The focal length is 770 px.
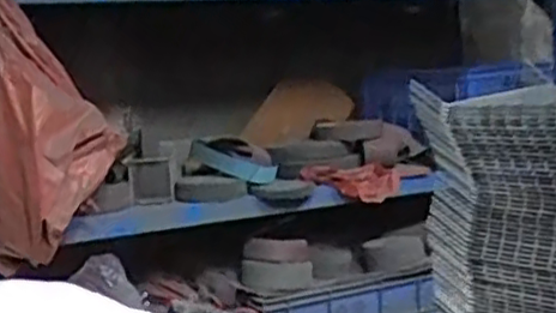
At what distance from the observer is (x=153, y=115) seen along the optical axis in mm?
2458

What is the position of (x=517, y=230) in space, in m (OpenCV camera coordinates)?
(0.261, 0.081, 0.868)

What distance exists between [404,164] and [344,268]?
36.7 centimetres

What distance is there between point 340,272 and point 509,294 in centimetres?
149.8

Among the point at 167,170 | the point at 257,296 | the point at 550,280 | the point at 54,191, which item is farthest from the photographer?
the point at 257,296

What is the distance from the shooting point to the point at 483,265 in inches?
35.04

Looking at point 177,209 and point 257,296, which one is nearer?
point 177,209

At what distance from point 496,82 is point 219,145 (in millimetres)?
888

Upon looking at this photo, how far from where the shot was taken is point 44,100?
63.33 inches

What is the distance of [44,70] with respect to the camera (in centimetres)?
164.2

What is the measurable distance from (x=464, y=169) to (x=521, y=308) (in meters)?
0.161

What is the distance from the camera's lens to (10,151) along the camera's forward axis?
1.649 metres

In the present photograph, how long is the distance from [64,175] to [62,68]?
0.242 m

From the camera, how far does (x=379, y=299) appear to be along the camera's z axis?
2.336 meters

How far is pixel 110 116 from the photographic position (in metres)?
2.417

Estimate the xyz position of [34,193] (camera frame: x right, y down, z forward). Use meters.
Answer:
(-0.533, 0.082, 1.657)

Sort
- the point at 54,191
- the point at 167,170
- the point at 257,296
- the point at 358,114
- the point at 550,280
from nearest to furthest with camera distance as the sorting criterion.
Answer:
the point at 550,280
the point at 54,191
the point at 167,170
the point at 257,296
the point at 358,114

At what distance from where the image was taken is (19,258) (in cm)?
172.7

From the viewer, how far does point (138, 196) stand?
1.996 m

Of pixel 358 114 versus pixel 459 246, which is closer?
pixel 459 246

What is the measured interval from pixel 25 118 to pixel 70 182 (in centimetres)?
16.9

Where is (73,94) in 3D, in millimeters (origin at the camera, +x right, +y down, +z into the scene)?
(-450, -137, 1664)
